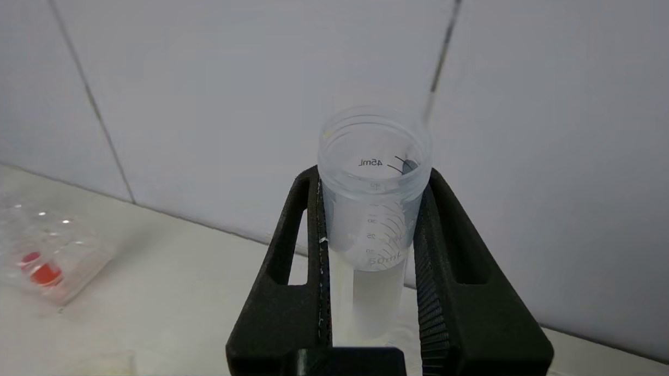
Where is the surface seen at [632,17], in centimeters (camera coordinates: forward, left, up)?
(24.4, -20.7, 11.8)

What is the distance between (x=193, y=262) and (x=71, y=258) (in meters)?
0.14

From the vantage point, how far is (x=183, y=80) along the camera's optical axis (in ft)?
1.27

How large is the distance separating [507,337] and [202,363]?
0.38 metres

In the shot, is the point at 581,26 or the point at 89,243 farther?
the point at 89,243

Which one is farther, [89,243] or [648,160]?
[89,243]

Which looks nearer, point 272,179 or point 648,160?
point 648,160

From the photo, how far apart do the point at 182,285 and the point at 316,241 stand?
39.3 cm

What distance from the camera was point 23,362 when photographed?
0.37 meters

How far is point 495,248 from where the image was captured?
411 millimetres

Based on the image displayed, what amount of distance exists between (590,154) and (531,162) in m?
0.05

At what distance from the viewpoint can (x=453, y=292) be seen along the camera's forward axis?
0.10 meters

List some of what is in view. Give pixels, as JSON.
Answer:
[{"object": "clear graduated tube", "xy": [374, 219]}]

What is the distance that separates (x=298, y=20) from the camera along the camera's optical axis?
12.26 inches

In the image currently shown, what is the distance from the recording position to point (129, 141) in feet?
1.55

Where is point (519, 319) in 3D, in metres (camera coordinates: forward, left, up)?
(0.095, -0.050, -0.036)

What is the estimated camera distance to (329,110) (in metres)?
0.36

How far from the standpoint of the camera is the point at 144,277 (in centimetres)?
46.2
